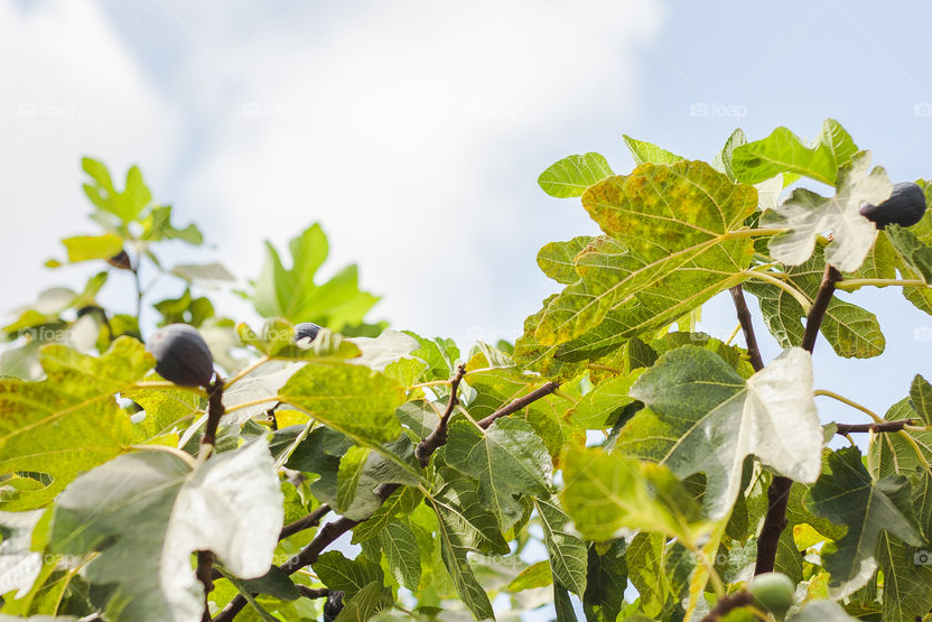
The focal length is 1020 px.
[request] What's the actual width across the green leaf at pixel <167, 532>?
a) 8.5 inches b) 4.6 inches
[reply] b) 4.6 inches
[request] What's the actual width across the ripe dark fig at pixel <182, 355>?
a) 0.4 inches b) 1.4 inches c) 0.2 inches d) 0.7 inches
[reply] b) 1.4 inches
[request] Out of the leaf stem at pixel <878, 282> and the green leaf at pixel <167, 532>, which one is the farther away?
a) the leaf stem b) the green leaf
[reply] a) the leaf stem
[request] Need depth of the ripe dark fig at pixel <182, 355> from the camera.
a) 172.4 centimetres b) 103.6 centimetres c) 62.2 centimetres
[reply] c) 62.2 centimetres
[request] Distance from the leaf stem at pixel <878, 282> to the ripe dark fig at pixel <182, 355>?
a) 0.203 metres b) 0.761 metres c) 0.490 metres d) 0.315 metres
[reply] c) 0.490 metres
